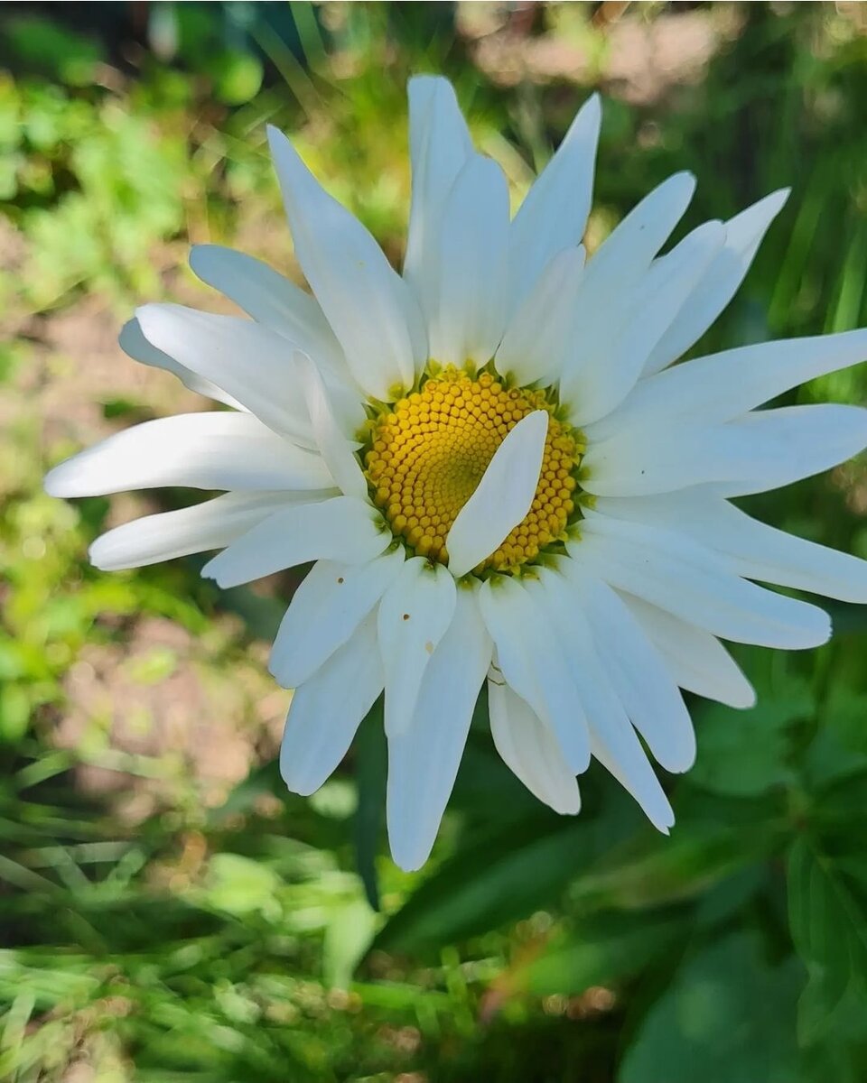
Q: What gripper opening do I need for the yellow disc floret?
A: About 0.024 m across.
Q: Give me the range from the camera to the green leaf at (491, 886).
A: It's roughly 0.214 m from the lens.
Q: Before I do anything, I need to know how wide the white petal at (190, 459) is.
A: It's about 0.008 m across.
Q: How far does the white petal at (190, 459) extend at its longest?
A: 0.031 m, roughly.
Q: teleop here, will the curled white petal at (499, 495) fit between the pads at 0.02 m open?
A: Yes
